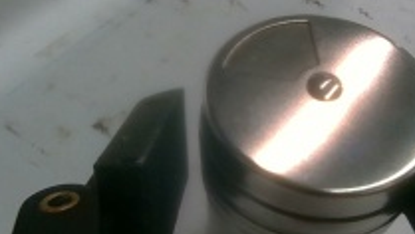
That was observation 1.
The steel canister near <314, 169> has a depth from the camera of 0.064 m.
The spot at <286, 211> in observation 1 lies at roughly 0.066 m from the camera.
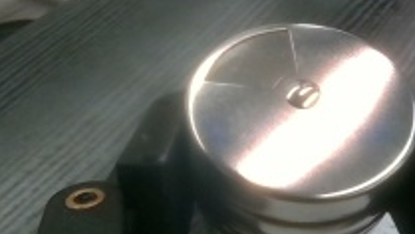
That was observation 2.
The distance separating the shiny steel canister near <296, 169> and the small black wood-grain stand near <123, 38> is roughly 0.176 m.
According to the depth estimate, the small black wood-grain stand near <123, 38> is 0.227 m from the camera.
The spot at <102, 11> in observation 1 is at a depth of 0.202 m.
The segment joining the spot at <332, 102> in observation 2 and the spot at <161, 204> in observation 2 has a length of 0.035 m.
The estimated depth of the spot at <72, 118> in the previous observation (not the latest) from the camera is 0.165 m.
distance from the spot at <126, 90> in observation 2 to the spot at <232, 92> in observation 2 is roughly 0.131 m
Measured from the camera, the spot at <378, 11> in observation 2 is 0.225 m away.
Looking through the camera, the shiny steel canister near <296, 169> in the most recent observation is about 0.068 m away.
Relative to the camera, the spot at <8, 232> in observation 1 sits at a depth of 0.138 m.
